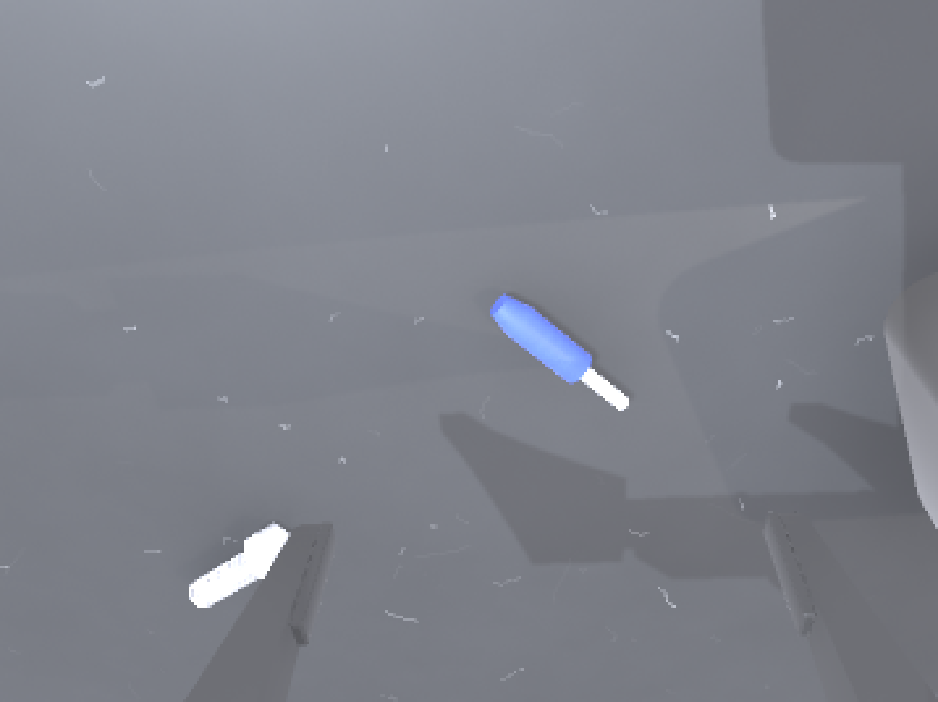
Distance between end-effector fingertips and the bolt at (x=239, y=567)? Report lengths in m. Answer: That's about 0.127 metres.
Lateral offset direction of the spot at pixel (x=789, y=320) relative to the TCP: left or right? Answer: Right for the spot at pixel (x=789, y=320).
What is the projected distance from the fingertips to the plug at (x=551, y=347) along the approach direction? Report lengths in m. Answer: The plug at (x=551, y=347) is 0.050 metres ahead.
fingers to the spot at pixel (x=271, y=205) how far
Report lengths in m. Answer: roughly 0.098 metres
Is the spot at pixel (x=402, y=417) within a radius of 0.043 metres around the gripper fingertips? Answer: No.
find the forward offset of the spot at pixel (x=789, y=320) from the fingertips along the tool axis
Report lengths in m. Answer: 0.059 metres in the pointing direction.
